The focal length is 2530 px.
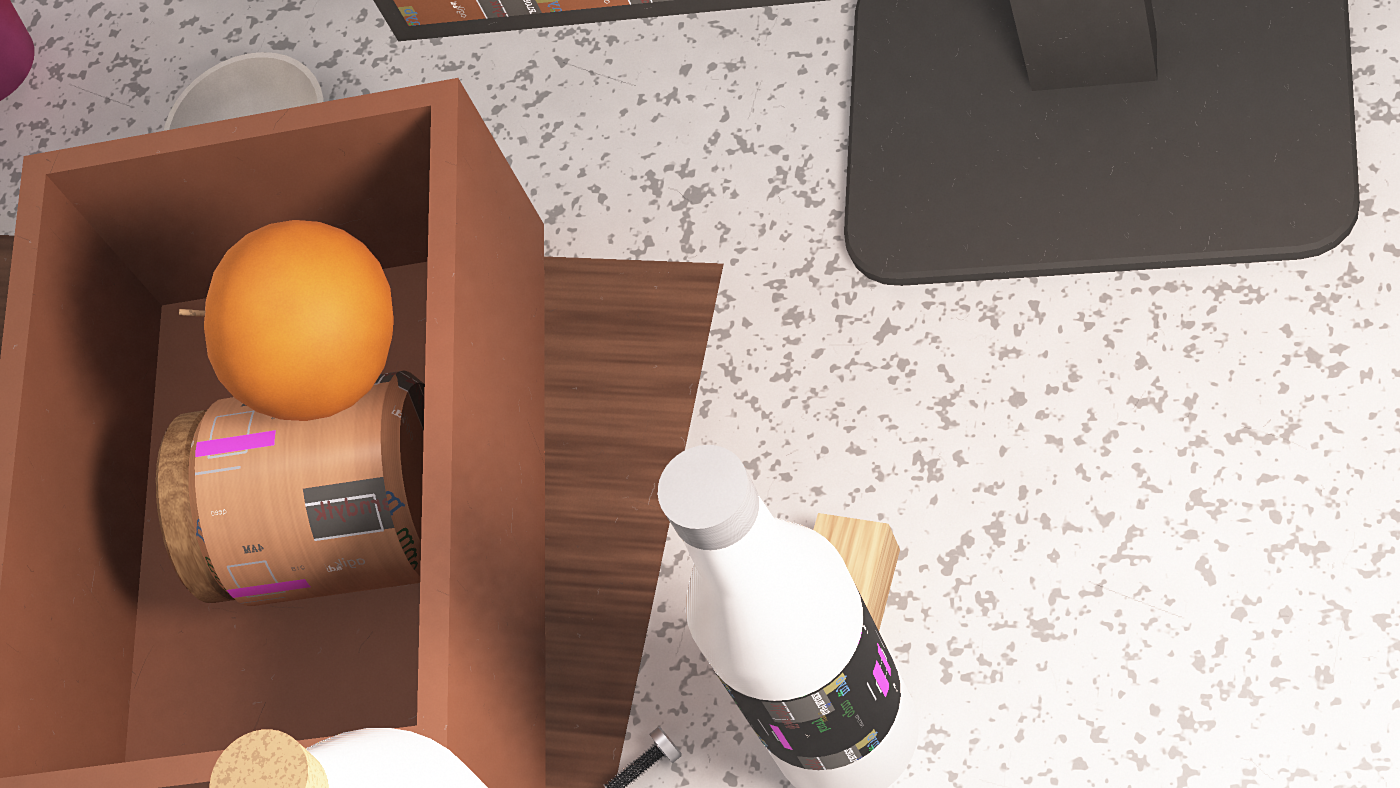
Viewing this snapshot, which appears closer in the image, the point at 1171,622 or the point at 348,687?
the point at 1171,622

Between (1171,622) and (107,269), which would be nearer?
(1171,622)

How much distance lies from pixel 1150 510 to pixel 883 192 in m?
0.193

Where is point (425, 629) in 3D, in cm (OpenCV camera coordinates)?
(-10.3, 8.8, 94.7)

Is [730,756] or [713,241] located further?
[713,241]

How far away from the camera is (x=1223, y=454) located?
3.379 ft

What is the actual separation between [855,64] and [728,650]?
36.8 centimetres

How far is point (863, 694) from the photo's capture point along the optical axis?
0.929 metres

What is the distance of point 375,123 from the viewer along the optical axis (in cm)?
107.2

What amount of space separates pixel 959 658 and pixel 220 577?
306 mm

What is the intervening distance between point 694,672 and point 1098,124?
0.298 metres

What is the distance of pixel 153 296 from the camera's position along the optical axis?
1190 mm

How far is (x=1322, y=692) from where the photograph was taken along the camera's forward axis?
3.195ft

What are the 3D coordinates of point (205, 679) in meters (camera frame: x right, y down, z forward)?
(-0.214, 0.124, 1.097)

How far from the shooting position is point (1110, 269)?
107.8cm

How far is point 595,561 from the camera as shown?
1.079 m

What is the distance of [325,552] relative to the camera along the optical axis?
103.5 centimetres
